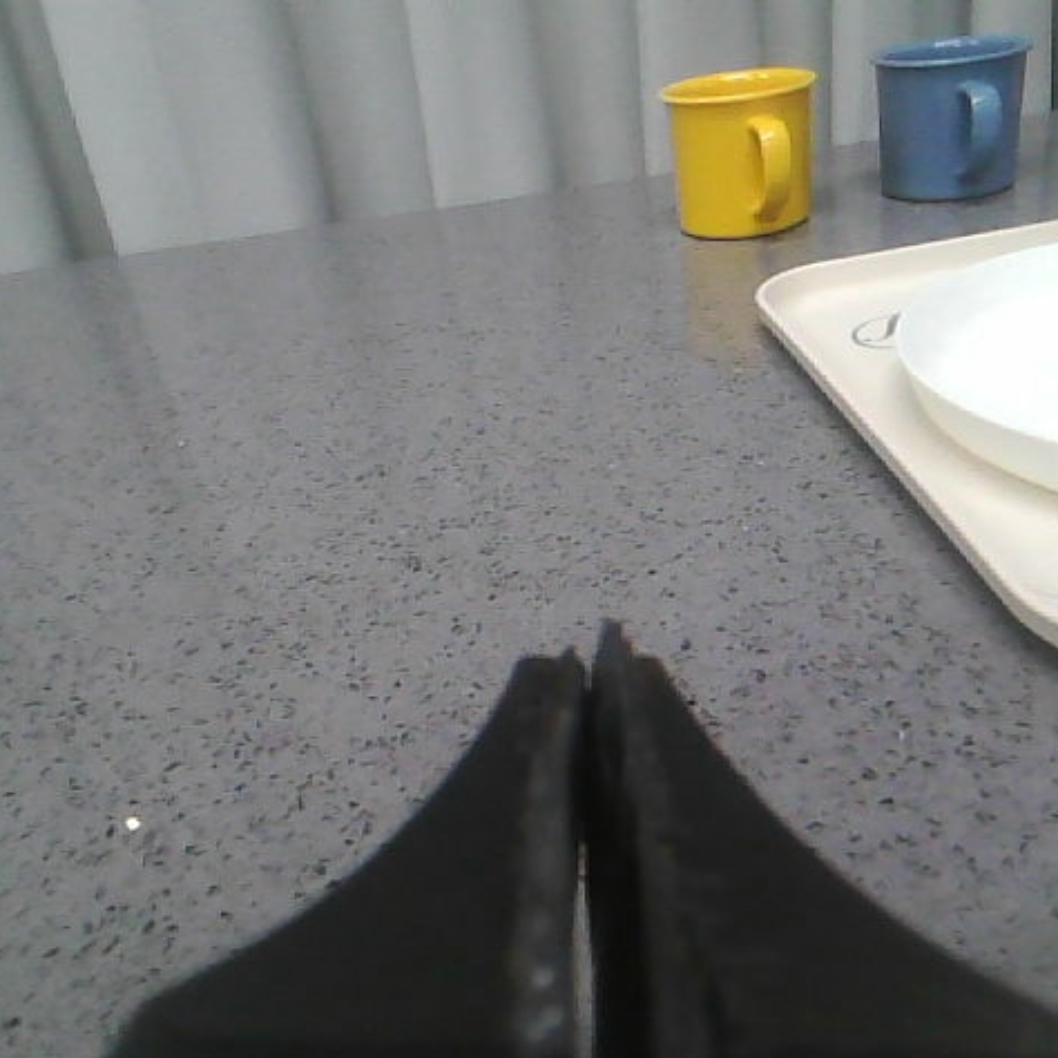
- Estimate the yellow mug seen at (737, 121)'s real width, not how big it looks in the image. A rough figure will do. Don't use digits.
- Seven centimetres
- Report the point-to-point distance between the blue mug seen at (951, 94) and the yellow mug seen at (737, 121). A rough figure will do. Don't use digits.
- Ten centimetres
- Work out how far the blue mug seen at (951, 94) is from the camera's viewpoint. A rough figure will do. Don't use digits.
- Fifty-two centimetres
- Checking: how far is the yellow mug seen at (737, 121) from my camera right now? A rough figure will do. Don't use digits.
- Fifty-one centimetres
